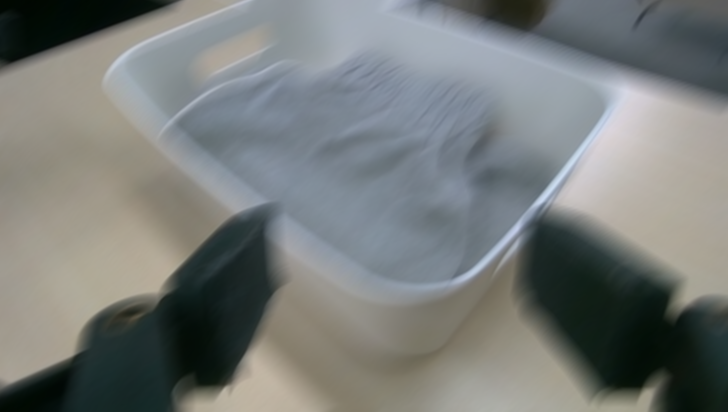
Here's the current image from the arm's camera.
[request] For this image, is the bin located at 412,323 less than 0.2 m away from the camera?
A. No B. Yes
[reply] B.
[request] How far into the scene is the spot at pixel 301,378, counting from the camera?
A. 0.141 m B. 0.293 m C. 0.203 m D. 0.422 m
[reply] C.
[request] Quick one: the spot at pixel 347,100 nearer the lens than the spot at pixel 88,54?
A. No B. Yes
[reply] B.
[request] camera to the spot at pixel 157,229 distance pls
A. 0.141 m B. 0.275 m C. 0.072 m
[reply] B.
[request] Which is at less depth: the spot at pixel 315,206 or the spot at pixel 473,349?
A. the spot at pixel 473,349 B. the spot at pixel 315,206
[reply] A.
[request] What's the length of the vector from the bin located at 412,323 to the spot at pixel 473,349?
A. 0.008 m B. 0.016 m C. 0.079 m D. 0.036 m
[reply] C.
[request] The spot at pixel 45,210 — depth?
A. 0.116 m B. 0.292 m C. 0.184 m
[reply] B.
